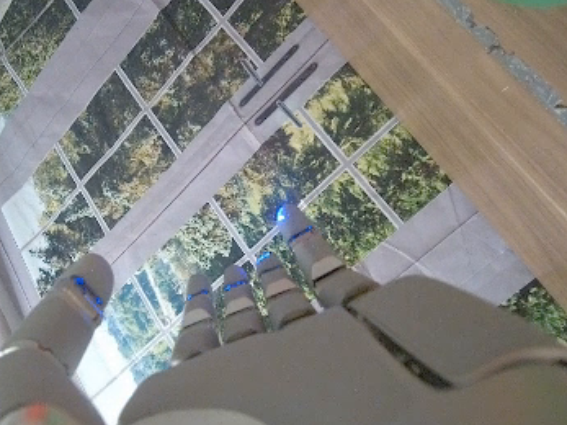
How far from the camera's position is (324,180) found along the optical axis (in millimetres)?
581

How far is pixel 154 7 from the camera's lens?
0.704 meters

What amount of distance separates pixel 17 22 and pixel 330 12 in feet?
2.438

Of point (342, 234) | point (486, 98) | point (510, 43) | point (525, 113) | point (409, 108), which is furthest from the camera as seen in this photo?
point (342, 234)

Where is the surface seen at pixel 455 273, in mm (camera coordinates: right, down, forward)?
(223, 78, 521)

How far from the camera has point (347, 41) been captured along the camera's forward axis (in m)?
0.546

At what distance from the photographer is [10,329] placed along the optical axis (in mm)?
655

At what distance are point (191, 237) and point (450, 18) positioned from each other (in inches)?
17.36

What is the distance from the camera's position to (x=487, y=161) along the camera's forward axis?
42.0 cm

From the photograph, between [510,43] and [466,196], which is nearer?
[510,43]

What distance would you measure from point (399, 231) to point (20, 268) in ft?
2.381

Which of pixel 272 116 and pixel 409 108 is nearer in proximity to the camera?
pixel 409 108

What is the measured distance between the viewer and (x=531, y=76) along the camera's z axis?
11.44 inches

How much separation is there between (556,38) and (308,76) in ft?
1.284

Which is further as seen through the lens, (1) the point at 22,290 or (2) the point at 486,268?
(1) the point at 22,290

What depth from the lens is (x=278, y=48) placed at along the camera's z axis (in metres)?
0.630

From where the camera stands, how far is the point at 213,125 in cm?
63.6

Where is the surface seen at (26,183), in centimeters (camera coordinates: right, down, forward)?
(-55.0, -5.8, 72.1)

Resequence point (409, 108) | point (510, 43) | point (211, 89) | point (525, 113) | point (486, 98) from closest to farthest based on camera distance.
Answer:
point (510, 43) < point (525, 113) < point (486, 98) < point (409, 108) < point (211, 89)

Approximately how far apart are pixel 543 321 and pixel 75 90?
0.856m

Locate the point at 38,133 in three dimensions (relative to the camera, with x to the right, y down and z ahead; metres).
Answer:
(-0.526, -0.158, 0.735)

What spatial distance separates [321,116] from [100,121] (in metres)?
0.429

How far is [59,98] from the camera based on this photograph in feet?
2.402
